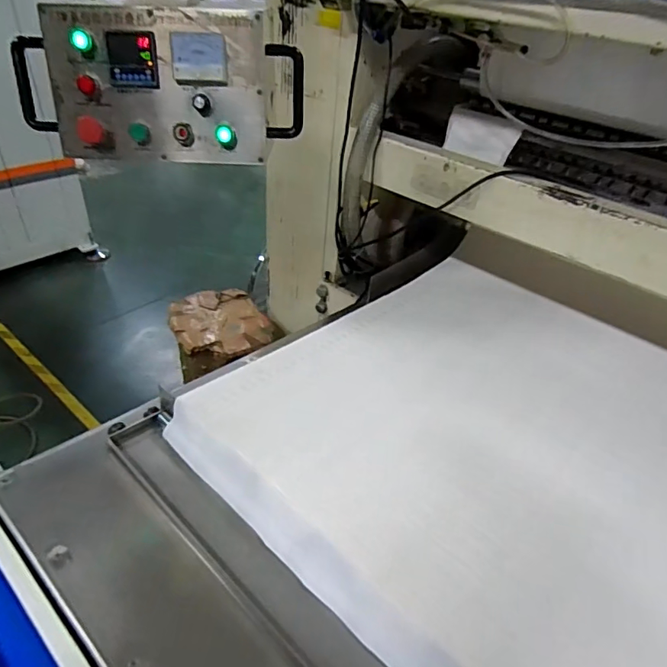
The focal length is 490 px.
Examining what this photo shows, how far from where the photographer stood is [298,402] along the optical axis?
900 mm

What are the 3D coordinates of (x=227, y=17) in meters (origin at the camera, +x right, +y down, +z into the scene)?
(-0.159, -0.470, 0.733)

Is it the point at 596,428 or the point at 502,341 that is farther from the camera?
the point at 502,341

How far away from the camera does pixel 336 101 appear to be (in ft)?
3.943

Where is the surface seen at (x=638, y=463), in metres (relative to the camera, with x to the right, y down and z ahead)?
(0.566, 0.242, 0.907)

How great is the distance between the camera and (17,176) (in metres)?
2.327

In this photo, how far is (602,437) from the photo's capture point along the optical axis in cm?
97.2

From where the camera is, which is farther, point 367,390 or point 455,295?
point 455,295

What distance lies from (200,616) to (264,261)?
1289mm

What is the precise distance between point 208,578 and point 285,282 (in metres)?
1.083

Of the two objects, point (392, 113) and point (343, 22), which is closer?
point (343, 22)

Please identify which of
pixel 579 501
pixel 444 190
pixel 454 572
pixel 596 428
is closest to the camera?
pixel 454 572

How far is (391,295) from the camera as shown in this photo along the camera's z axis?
1.292 m

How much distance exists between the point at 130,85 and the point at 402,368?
73.6cm

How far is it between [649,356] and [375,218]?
0.816m

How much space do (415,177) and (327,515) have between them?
80.6cm

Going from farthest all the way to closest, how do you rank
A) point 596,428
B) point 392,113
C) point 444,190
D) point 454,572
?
point 392,113, point 444,190, point 596,428, point 454,572

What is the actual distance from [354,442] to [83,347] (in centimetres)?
184.4

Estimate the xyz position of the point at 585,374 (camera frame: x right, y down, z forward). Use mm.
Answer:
(601, 98, 1166)

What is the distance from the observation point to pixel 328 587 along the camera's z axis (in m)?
0.674

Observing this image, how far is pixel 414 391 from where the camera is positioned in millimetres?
1043

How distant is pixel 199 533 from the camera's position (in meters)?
0.732

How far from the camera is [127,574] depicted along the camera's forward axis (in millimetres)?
681
